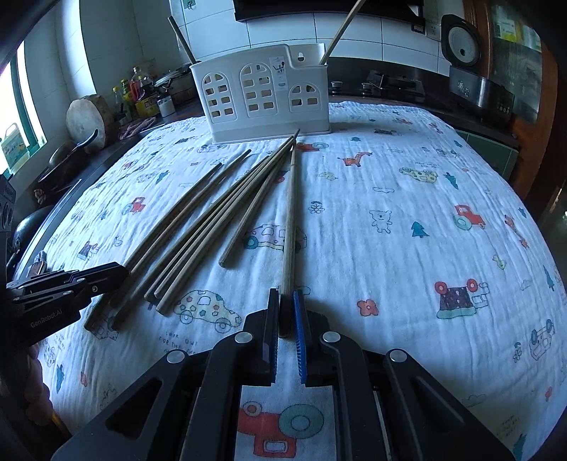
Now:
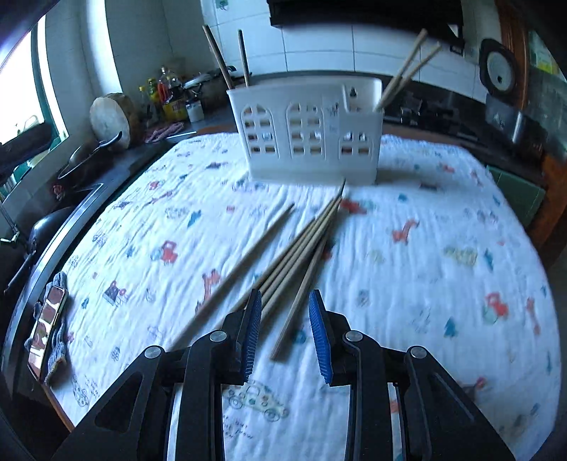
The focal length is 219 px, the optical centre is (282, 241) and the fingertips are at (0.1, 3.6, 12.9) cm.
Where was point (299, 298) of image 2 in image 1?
[250, 210]
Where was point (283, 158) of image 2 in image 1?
[240, 117]
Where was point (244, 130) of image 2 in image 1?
[205, 97]
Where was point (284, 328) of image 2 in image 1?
[234, 234]
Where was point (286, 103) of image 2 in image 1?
[239, 67]
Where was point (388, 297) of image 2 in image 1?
[343, 204]
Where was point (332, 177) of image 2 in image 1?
[287, 129]
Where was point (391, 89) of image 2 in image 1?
[330, 45]
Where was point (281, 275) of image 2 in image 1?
[235, 196]
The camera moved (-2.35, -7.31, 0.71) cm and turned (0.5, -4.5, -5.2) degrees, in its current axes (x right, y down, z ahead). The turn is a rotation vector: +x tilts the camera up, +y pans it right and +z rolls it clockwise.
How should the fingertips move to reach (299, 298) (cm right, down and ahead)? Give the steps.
Match in image 1: (250, 210)
Lens distortion: small
With the camera's turn undone = (250, 210) rotated by (-0.5, 4.5, 5.2) degrees = (270, 210)
Parallax in y = 210 − 298 = -88 px
Pixels from centre = 210 − 241 = -31 px
Depth = (focal length × move down − pixels from centre × move ahead) / parallax = (219 × (-7.31) − (-31) × 0.71) / (-88) = (-1600.89 − (-22.01)) / (-88) = -1578.88 / (-88) = 17.9 cm
Right of the camera = (x − centre x) × depth / focal length = (299 − 282) × 17.9 / 219 = 1.4 cm
Down from the camera = (y − centre y) × depth / focal length = (298 − 241) × 17.9 / 219 = 4.7 cm
From the fingertips = (right, down, depth) − fingertips = (1.4, 4.7, 17.9) − (0.1, 3.6, 12.9) = (1.3, 1.1, 5.0) cm
Would closing now pinch that exact spot? no
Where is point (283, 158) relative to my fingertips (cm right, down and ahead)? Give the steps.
Match in image 1: (240, 117)
Lens distortion: too large to triangulate
Depth by eye ≈ 27.9 cm
Right of the camera ≈ 0.1 cm
Down from the camera ≈ -11.1 cm
From the fingertips = (right, down, depth) − fingertips = (0.1, -11.1, 27.9) − (0.1, 3.6, 12.9) = (0.0, -14.7, 15.0) cm
Would closing now pinch that exact spot? no
